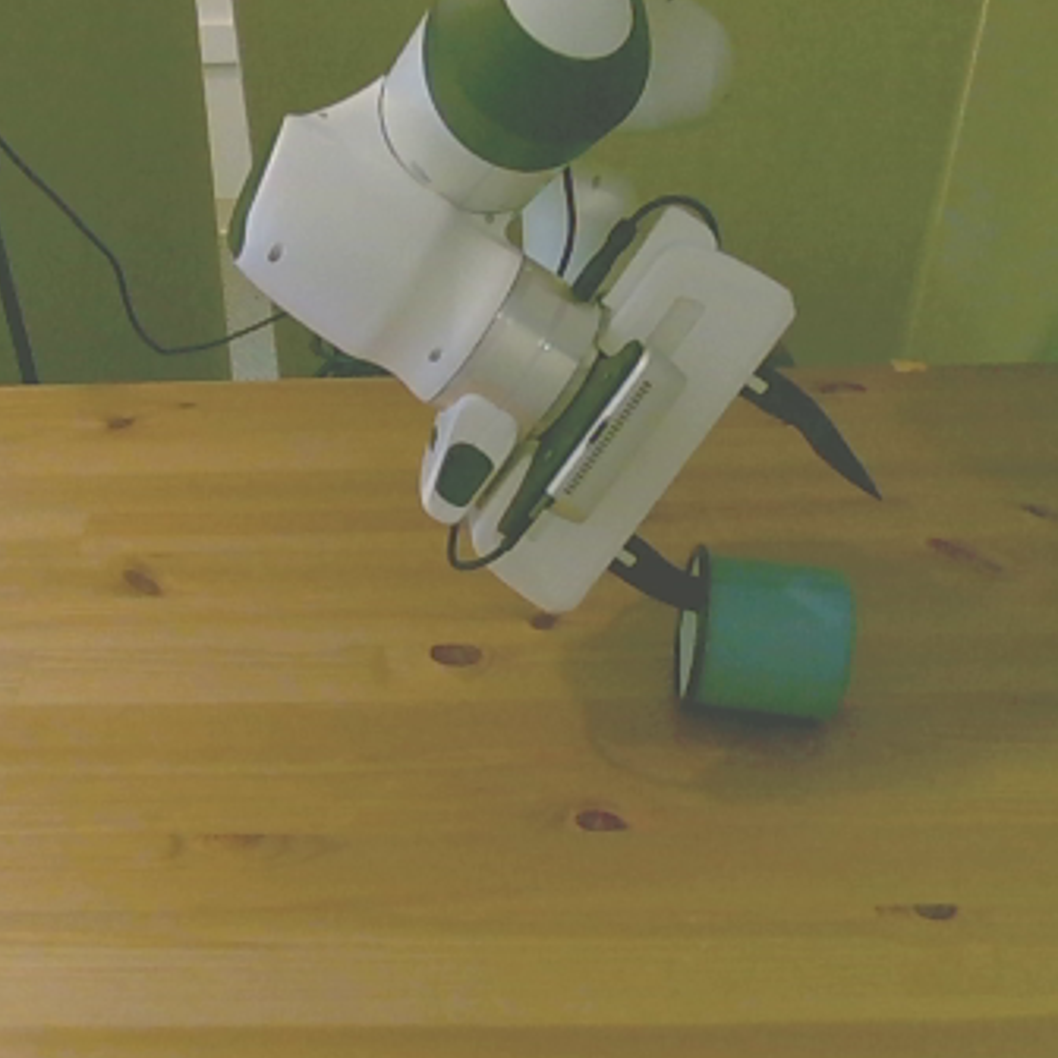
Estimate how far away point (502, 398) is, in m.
0.576
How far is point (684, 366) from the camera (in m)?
0.596
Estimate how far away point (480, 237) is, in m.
0.585
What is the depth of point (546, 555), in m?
0.626
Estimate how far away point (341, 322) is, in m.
0.572
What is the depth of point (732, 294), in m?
0.585
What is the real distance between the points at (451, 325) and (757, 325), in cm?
14.9
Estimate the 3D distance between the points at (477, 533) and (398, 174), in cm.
17.8
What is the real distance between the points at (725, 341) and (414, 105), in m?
0.185
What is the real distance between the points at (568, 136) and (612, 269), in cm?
9.0
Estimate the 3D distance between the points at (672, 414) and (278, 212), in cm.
21.3
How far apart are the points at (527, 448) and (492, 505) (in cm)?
3.3
